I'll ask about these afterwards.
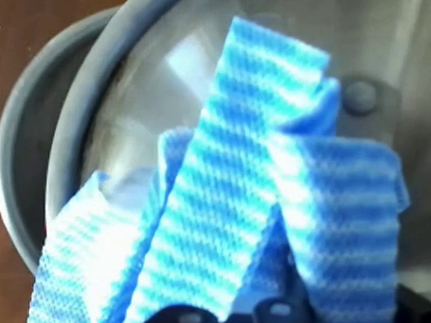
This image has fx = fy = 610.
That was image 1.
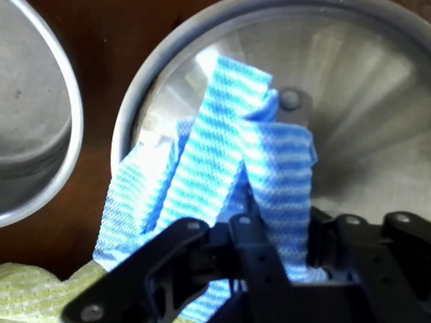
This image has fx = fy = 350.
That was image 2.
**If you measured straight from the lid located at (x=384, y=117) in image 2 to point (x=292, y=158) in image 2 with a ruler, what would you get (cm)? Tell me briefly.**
Just about 8.6 centimetres.

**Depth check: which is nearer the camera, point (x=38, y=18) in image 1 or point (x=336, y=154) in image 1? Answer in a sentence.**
Point (x=336, y=154) in image 1 is the nearer one.

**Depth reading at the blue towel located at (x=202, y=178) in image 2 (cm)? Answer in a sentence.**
The camera is 15.6 centimetres from the blue towel located at (x=202, y=178) in image 2.

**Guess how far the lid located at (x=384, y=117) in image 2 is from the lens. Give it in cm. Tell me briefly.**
Approximately 19.2 centimetres.

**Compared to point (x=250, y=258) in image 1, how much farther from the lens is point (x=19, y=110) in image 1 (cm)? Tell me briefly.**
Estimated 13.3 centimetres.

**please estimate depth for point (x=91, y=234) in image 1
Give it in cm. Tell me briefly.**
About 17.8 centimetres.

